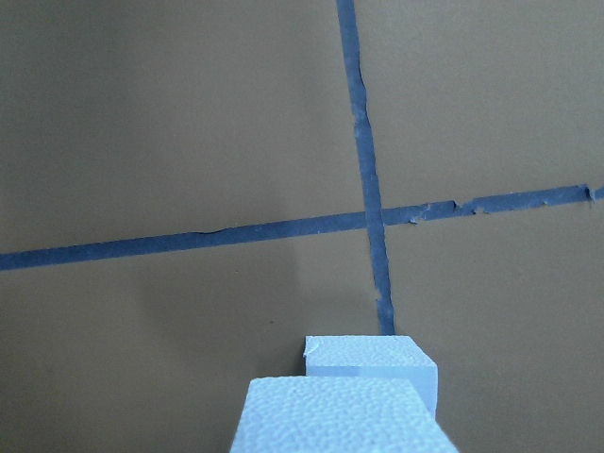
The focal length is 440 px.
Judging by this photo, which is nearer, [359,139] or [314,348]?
[314,348]

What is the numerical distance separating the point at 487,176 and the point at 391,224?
0.062 metres

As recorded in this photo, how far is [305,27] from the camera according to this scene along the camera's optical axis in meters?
0.254

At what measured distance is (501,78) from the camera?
25.3 centimetres

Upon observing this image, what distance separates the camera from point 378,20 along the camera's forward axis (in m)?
0.253

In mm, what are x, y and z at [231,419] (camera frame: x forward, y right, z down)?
(256, -41, 112)

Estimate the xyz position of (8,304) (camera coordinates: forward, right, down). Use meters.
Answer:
(0.257, -0.173, 0.045)

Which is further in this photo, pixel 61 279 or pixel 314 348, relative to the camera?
pixel 61 279

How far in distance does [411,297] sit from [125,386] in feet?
0.575

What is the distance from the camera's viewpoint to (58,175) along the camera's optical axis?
256 millimetres

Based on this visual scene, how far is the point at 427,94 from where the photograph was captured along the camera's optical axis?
0.831ft

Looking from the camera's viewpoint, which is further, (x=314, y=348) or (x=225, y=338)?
(x=225, y=338)

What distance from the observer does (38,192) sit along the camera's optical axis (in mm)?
256

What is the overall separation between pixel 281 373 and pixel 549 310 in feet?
0.525

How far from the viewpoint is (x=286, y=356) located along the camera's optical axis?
0.839 feet

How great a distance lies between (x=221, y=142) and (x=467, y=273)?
0.162 metres

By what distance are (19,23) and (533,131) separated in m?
0.307

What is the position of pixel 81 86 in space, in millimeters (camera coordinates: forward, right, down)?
(255, -129, -83)

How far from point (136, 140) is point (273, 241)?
0.099 meters

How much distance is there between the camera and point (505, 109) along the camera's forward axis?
0.830ft

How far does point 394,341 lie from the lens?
0.775 feet
